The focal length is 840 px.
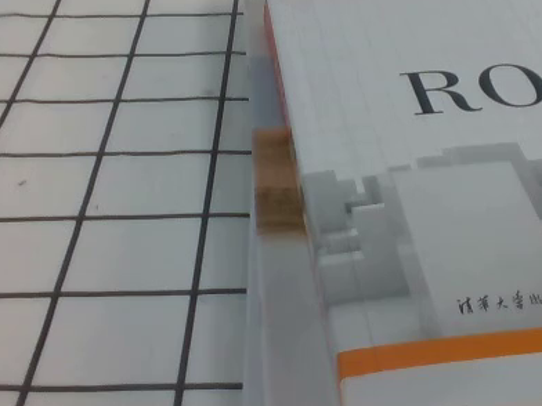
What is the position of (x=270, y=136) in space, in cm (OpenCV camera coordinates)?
(0.0, -2.8, 35.3)

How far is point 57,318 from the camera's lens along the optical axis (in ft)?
0.976

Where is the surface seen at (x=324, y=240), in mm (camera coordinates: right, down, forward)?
(16, 11, 249)

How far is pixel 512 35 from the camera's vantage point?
32.9 centimetres

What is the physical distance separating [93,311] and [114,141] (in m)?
0.099

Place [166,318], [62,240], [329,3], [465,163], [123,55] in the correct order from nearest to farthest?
[465,163] < [166,318] < [62,240] < [329,3] < [123,55]

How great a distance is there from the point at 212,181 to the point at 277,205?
3.9 centimetres

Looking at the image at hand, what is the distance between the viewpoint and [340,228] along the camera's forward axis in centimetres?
25.3

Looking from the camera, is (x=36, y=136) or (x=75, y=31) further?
(x=75, y=31)

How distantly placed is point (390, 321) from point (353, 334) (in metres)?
0.011

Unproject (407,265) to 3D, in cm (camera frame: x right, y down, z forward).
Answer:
(3.9, 1.8, 23.8)

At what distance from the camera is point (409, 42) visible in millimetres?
331

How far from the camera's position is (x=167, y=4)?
0.464m

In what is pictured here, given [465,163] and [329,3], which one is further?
[329,3]

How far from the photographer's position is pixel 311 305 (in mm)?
281

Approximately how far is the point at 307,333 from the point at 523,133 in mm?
99

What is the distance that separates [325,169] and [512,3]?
0.133 m

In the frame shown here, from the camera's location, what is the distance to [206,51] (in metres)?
0.425

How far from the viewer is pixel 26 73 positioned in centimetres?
42.0

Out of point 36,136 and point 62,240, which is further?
point 36,136

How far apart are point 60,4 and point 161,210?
0.628ft

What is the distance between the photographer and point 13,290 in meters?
0.309

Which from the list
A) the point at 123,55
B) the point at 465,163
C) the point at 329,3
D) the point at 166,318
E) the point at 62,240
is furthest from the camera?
the point at 123,55
